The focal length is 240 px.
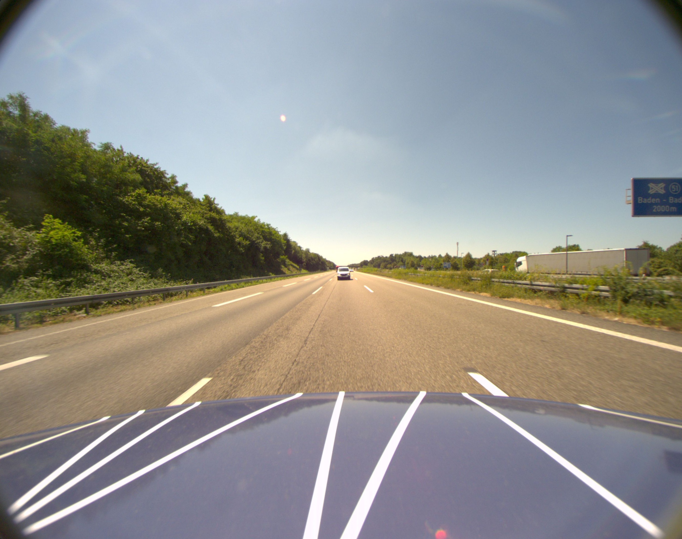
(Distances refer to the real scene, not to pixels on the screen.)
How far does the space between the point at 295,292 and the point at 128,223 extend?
15024 mm

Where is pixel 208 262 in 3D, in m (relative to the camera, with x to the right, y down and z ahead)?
(-14.17, -0.98, 25.38)

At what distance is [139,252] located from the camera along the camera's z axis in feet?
61.9

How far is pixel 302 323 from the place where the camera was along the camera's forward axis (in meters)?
7.39

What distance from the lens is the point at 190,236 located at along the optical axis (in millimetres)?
21135

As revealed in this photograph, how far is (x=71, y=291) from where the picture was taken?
10928 mm

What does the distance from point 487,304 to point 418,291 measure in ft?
18.9

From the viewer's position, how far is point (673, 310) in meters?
5.85

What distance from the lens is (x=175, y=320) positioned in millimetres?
8410

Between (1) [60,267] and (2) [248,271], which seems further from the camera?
(2) [248,271]

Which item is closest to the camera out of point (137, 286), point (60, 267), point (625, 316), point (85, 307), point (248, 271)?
point (625, 316)

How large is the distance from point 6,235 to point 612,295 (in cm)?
2193

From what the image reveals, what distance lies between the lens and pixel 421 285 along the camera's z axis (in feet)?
64.0

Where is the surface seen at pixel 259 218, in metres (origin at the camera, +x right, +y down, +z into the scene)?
(-17.36, -11.22, 50.28)

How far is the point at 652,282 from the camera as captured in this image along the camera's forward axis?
250 inches

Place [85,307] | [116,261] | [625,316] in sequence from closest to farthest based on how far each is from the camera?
1. [625,316]
2. [85,307]
3. [116,261]

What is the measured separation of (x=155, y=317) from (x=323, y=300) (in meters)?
7.01

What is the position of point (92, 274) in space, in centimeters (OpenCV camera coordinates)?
(-1359, 14, 1303)

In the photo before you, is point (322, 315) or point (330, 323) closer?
point (330, 323)

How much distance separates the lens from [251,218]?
166 ft

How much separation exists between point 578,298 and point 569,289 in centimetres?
45

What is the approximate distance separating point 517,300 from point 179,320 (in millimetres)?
13306

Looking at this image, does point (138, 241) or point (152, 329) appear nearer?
point (152, 329)
